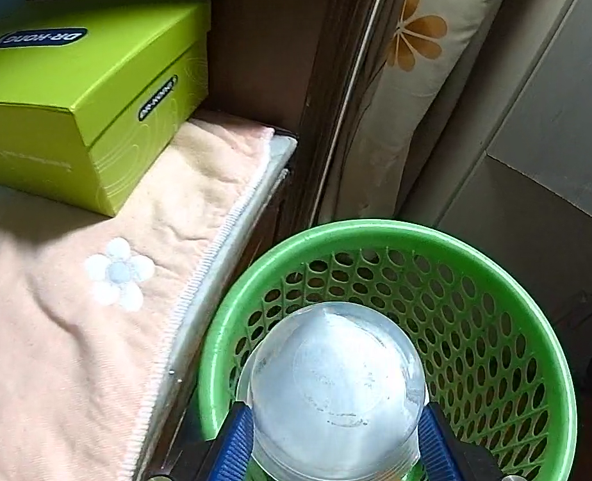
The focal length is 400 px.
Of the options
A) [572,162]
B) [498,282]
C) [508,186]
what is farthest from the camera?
[508,186]

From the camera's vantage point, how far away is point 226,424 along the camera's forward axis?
0.10 metres

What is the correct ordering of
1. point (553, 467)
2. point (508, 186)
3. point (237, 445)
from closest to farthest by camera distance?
1. point (237, 445)
2. point (553, 467)
3. point (508, 186)

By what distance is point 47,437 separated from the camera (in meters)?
0.14

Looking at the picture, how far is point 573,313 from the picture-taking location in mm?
630

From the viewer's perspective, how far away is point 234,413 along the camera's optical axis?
4.01 inches

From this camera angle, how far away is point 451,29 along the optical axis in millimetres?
460

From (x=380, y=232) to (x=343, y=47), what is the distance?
0.15 metres

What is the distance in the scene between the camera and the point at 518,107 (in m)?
0.43

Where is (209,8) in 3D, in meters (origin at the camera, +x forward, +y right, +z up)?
(0.237, -0.063, 0.165)

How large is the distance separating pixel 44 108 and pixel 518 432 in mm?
391

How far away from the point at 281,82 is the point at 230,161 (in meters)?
0.08

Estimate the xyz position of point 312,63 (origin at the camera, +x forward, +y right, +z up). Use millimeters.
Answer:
(263, 9, 128)

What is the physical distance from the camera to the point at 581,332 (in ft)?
2.15

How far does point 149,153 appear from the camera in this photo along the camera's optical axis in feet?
0.81

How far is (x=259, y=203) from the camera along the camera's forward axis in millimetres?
260

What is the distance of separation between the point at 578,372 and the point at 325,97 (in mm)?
916

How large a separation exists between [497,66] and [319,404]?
1.955 ft

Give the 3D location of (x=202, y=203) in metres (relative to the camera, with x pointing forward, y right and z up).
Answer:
(0.244, -0.058, 0.024)

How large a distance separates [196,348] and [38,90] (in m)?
0.17

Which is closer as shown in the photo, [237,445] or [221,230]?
[237,445]

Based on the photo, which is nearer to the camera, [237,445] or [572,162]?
[237,445]

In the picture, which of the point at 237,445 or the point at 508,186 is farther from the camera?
the point at 508,186
